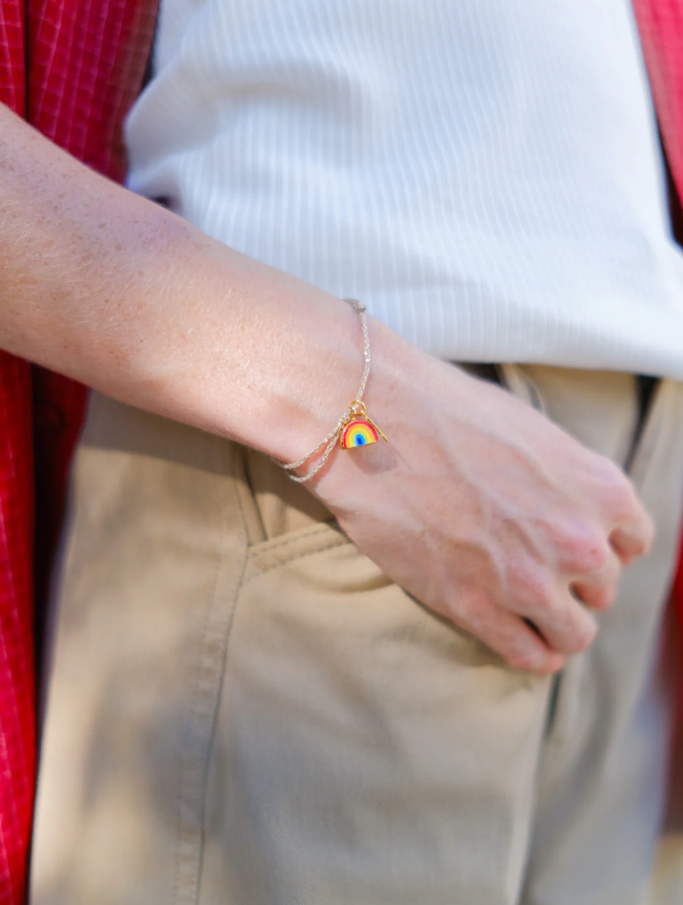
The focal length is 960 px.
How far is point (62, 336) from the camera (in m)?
0.290
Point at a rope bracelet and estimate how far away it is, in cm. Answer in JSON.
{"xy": [348, 422], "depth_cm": 30.6}
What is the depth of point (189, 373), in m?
0.295
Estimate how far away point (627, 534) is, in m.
0.341
